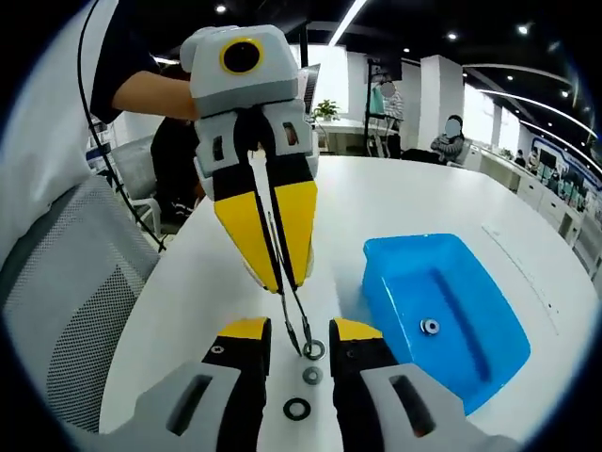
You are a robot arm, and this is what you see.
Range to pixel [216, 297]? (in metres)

0.18

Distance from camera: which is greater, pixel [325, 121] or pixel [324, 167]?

pixel [325, 121]

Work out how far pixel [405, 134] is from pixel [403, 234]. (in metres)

4.56

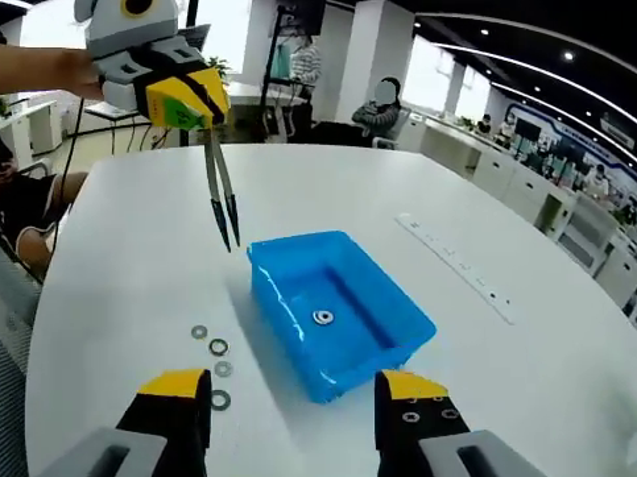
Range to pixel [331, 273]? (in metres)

0.34

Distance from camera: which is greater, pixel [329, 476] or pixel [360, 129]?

pixel [360, 129]

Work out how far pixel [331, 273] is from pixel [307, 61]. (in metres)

2.13

